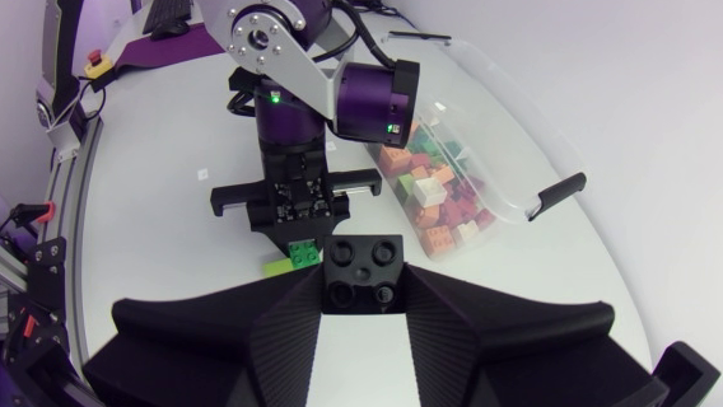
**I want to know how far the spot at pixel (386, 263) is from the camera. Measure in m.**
0.103 meters

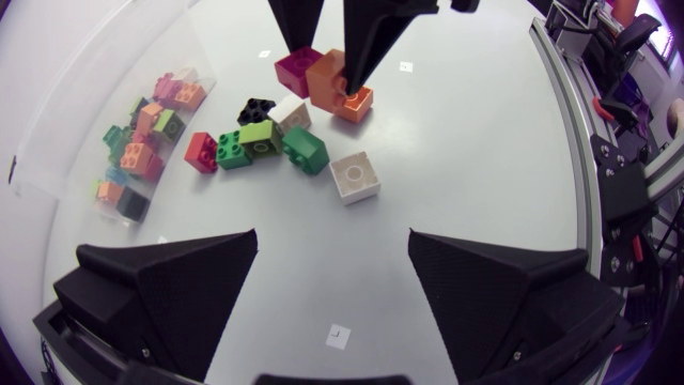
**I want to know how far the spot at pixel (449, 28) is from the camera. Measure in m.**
0.288 meters

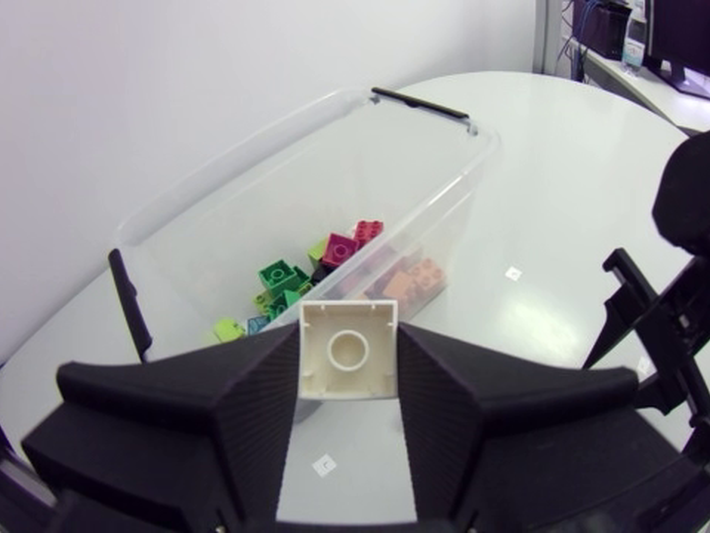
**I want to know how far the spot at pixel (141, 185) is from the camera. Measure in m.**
0.452 meters

